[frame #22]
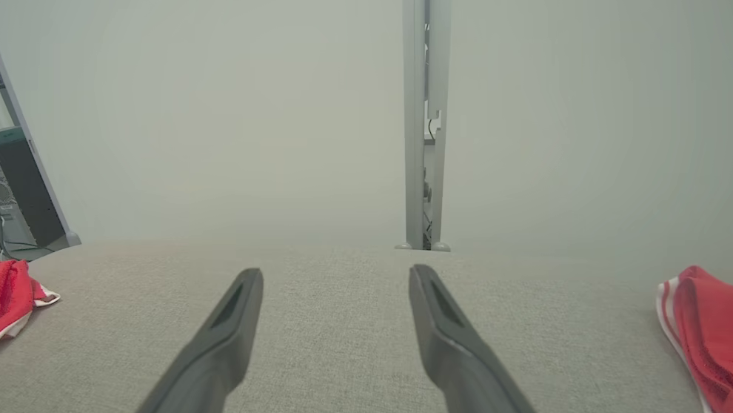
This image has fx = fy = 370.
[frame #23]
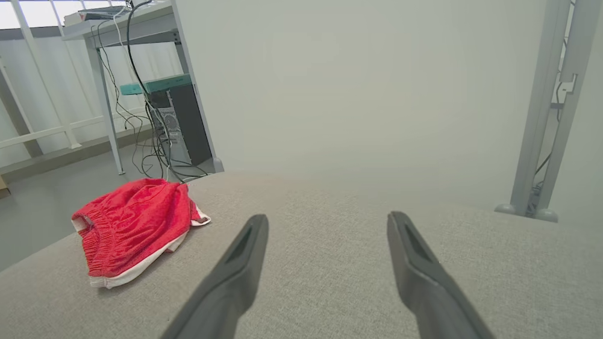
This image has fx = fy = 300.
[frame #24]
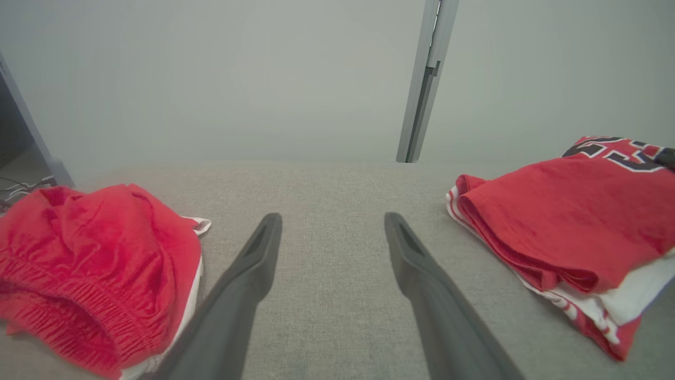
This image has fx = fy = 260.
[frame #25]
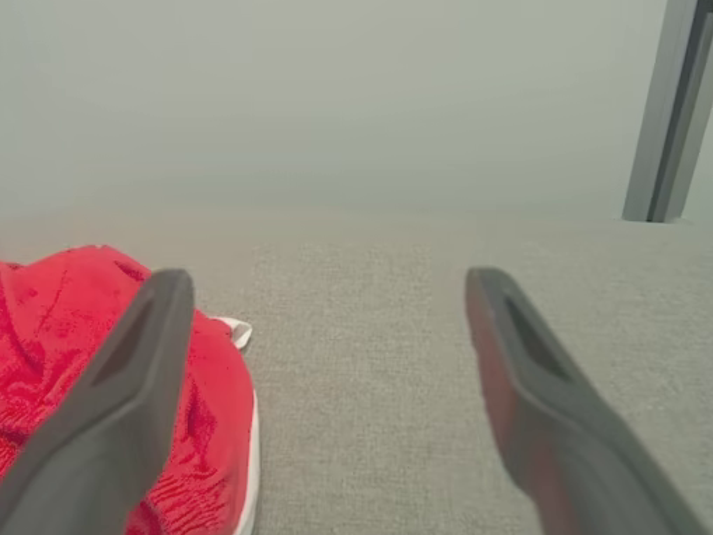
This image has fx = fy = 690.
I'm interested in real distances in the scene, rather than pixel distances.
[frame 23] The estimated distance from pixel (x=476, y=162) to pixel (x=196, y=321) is 64.2 cm.
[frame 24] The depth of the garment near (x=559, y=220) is 21.9 cm.
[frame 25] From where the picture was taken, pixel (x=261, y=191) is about 76.6 cm away.
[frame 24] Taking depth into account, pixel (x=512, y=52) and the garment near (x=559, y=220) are 56.4 cm apart.
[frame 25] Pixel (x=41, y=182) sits 78.5 cm from the camera.
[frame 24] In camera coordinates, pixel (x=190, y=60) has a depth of 54.9 cm.
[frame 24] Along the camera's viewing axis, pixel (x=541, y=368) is 16.1 cm out.
